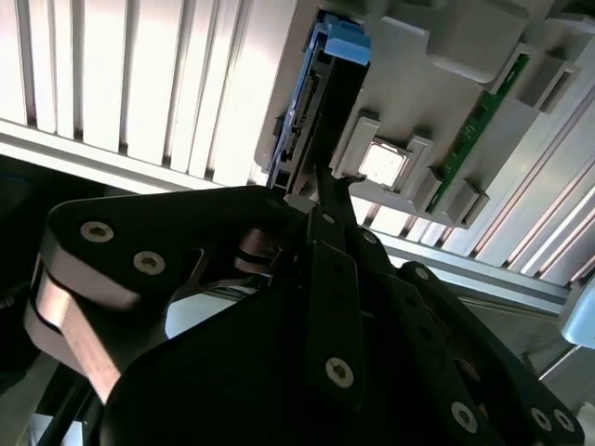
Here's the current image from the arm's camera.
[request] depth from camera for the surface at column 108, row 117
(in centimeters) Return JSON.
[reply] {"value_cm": 31.4}
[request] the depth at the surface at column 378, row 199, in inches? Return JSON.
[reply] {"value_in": 13.2}
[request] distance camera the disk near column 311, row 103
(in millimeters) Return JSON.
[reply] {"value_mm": 149}
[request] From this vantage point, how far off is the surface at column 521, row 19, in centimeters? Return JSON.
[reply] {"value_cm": 13.6}
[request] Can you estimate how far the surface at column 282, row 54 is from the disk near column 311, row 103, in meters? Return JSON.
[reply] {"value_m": 0.153}
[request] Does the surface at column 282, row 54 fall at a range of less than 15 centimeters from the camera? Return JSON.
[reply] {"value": false}
